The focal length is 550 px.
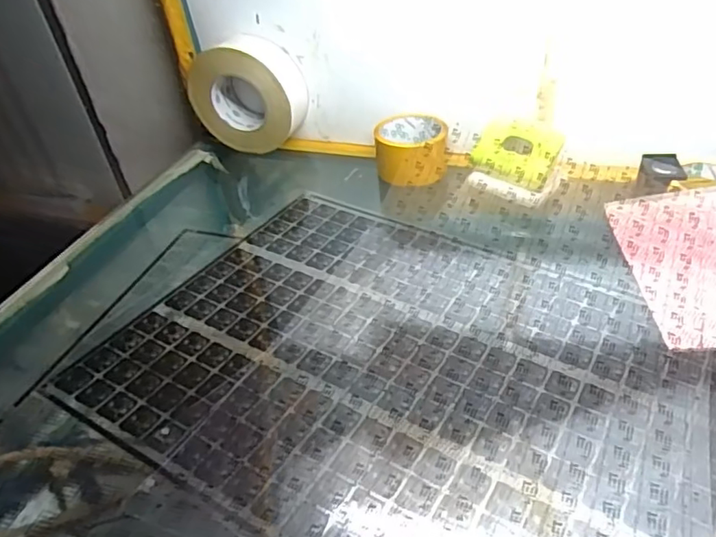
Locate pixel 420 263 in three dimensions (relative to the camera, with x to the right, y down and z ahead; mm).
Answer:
(66, -6, 564)

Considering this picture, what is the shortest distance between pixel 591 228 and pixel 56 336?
2.086ft

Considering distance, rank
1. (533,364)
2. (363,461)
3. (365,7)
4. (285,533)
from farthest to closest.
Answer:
(365,7) > (533,364) > (363,461) > (285,533)

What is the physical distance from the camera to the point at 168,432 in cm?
43.8

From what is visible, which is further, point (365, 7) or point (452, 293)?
point (365, 7)

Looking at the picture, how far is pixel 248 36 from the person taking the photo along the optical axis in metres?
0.737

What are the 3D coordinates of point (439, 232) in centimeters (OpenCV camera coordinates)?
(9.0, -4.0, 59.4)

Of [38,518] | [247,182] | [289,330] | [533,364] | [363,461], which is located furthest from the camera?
[247,182]

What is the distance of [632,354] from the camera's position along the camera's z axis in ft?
1.441

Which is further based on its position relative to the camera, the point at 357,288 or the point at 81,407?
the point at 357,288

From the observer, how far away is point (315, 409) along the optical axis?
43.6 cm

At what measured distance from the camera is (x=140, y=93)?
38.15 inches

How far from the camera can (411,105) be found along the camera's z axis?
0.760m

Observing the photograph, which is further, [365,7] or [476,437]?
[365,7]

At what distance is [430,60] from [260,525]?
0.608m

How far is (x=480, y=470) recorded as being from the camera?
37.0cm

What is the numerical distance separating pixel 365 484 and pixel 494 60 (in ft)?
1.891

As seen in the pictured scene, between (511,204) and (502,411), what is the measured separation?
266mm

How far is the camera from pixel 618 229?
552mm

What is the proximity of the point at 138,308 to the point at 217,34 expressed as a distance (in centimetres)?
39.1

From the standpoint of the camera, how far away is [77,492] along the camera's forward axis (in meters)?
0.600

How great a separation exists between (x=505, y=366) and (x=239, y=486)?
22.3 centimetres

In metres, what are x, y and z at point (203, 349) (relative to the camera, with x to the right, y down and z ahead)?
(-0.134, 0.072, 0.504)
